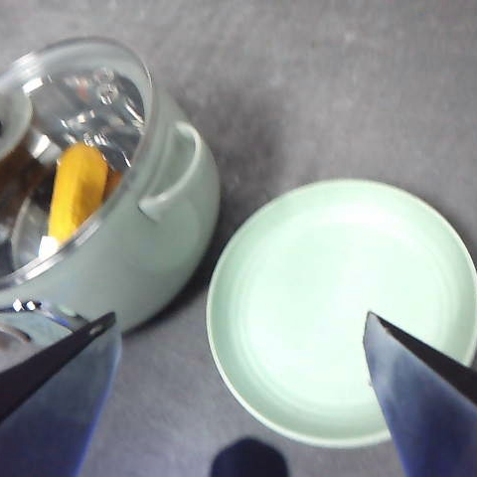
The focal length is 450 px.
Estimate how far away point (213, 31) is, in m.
0.59
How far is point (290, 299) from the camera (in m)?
0.37
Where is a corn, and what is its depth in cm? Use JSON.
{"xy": [80, 190], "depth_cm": 39.5}
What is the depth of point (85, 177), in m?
0.41
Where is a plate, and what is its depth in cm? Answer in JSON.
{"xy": [344, 309], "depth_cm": 34.9}
